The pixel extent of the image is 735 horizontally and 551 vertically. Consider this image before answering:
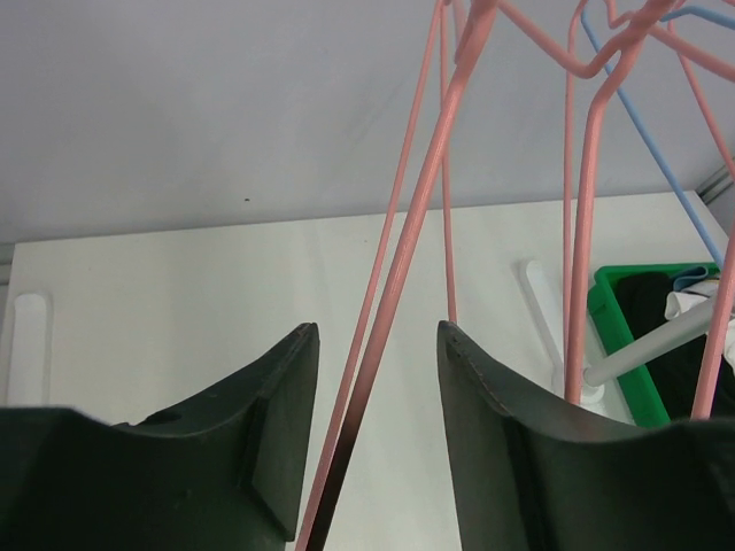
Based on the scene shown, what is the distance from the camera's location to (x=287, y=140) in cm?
52.5

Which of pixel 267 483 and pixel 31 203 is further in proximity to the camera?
pixel 31 203

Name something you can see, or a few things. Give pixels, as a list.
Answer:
- hanger (402, 270)

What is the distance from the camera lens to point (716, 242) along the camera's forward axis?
0.786m

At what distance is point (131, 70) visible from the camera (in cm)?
40.6

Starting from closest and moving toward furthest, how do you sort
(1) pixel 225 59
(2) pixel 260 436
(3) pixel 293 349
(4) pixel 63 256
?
1. (2) pixel 260 436
2. (3) pixel 293 349
3. (1) pixel 225 59
4. (4) pixel 63 256

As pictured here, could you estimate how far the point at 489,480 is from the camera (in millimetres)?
79

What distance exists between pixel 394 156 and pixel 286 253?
19.4 centimetres

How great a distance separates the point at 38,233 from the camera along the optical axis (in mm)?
555

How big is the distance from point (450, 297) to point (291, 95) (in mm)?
324

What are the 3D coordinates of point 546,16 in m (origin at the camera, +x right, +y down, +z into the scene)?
(0.178, -0.267, 0.457)

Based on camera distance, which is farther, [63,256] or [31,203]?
[63,256]

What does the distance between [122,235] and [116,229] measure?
0.037ft

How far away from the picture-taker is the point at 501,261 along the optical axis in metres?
0.674

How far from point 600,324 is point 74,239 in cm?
71.2

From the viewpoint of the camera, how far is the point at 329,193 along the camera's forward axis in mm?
623

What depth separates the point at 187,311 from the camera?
54.6 cm

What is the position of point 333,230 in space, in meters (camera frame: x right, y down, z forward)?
(-0.057, -0.066, 0.648)
